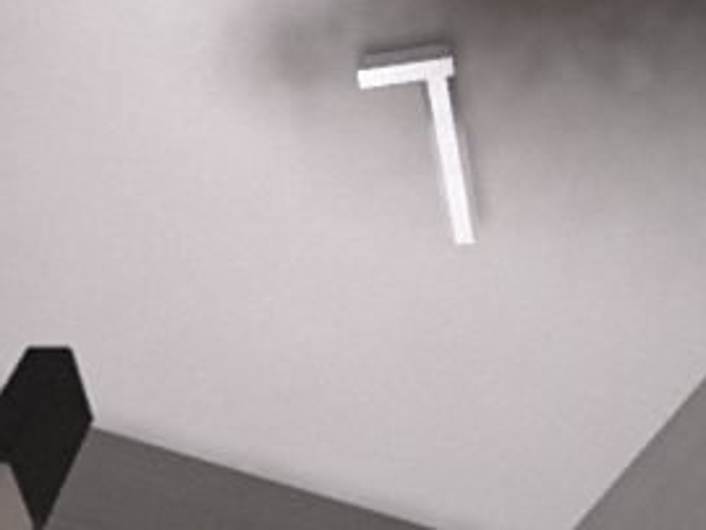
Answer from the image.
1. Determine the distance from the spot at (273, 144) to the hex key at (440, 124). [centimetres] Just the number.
3.8
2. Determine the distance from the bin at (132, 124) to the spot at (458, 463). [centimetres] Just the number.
12.9
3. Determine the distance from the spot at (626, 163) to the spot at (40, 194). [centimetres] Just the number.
13.1
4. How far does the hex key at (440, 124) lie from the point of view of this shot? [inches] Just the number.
6.6
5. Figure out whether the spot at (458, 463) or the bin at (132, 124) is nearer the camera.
bin at (132, 124)
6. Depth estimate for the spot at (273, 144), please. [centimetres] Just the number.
18.1
